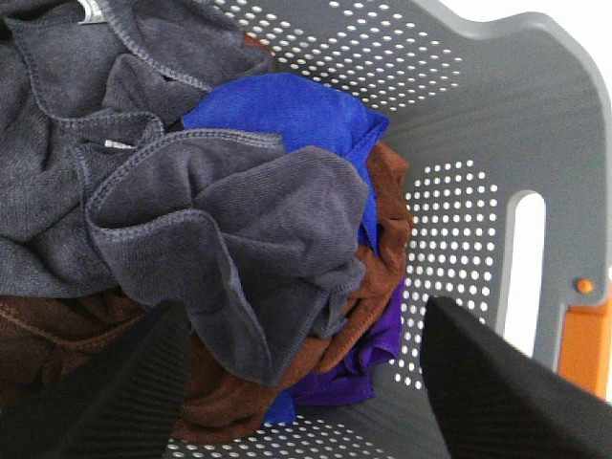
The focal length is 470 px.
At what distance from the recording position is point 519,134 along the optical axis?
12.62 inches

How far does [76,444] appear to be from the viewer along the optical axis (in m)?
0.063

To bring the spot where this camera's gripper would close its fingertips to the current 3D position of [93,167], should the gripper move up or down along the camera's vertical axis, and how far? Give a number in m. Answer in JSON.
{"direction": "up", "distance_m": 0.051}

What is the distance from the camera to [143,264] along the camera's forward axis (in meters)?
0.221

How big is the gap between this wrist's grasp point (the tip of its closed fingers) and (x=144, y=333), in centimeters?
4.1

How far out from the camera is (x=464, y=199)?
13.93 inches

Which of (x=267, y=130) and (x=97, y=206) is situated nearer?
(x=97, y=206)

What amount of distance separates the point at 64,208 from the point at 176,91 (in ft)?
0.302

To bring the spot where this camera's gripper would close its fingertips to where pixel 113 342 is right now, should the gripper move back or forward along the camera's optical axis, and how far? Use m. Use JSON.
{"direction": "back", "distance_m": 0.027}

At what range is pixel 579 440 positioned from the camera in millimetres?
62

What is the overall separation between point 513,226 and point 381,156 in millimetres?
108

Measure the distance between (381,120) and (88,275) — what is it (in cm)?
22.0

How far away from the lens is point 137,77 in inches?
10.61

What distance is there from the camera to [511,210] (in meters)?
0.324

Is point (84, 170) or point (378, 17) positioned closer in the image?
point (84, 170)

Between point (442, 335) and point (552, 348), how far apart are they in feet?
0.690

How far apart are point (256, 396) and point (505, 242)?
19.0cm

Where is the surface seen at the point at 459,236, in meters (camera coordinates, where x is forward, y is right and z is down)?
(0.350, 0.115, 0.021)

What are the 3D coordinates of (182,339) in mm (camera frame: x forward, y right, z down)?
(113, -29, 31)

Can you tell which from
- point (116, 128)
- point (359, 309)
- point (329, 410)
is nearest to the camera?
point (116, 128)

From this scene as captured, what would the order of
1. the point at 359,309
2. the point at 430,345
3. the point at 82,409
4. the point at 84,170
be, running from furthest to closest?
1. the point at 359,309
2. the point at 84,170
3. the point at 430,345
4. the point at 82,409

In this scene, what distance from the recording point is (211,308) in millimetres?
248

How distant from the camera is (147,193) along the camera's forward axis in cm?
24.2

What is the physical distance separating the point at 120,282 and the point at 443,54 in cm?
22.8

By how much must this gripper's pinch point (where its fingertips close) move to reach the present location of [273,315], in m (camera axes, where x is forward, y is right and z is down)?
(0.172, -0.019, 0.034)

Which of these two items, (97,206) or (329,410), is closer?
(97,206)

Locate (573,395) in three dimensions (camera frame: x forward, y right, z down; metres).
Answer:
(0.076, 0.043, 0.030)
